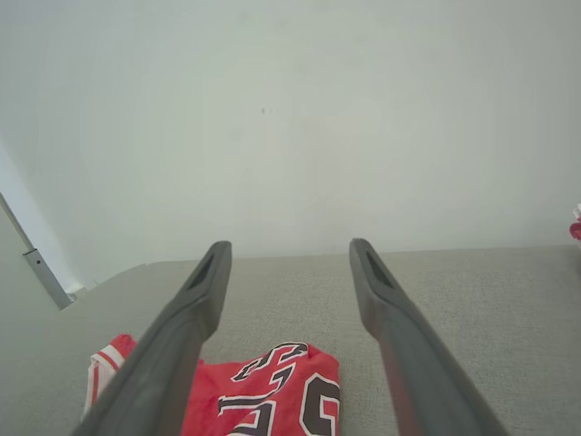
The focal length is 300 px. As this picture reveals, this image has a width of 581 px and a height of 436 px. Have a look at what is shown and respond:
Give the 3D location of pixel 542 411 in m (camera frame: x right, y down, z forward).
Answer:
(0.173, 0.132, 0.179)

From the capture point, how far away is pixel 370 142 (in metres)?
0.558

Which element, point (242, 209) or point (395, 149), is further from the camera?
point (242, 209)

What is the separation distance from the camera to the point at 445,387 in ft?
0.179

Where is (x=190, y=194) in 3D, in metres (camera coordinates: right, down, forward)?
(-0.249, -0.060, 0.759)

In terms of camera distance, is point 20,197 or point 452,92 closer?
point 452,92

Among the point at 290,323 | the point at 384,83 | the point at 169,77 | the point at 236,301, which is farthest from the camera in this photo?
the point at 169,77

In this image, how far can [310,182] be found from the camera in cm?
62.9

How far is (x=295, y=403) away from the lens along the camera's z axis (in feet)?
0.629

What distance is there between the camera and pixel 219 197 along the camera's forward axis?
2.391 feet

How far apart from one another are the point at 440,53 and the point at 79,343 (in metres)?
0.692

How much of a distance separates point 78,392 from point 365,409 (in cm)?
31.3

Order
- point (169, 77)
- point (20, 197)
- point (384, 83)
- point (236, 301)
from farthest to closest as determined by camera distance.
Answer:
1. point (20, 197)
2. point (169, 77)
3. point (384, 83)
4. point (236, 301)

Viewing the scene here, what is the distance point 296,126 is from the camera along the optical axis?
59.9 cm

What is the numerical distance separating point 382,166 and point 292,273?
10.95 inches

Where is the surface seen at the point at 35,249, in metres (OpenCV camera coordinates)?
(-0.978, 0.119, 1.135)

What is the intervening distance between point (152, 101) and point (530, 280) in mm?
775

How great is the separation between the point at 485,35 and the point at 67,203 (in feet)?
3.784

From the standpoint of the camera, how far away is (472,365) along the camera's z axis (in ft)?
0.735

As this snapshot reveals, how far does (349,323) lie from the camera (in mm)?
306

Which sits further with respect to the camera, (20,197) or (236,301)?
(20,197)

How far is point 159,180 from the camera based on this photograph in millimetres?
781

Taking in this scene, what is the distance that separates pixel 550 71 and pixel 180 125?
69.0cm
